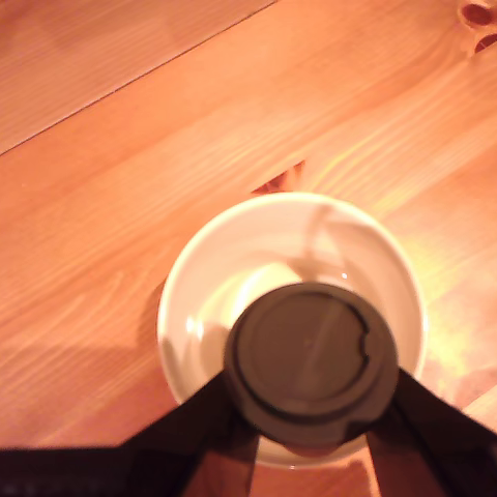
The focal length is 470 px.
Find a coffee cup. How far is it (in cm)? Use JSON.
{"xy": [292, 326], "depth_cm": 9.2}
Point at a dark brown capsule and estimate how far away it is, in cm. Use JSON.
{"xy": [310, 362], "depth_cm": 8.8}
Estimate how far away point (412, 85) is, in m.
0.248
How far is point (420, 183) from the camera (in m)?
0.237
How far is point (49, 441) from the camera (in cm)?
20.8
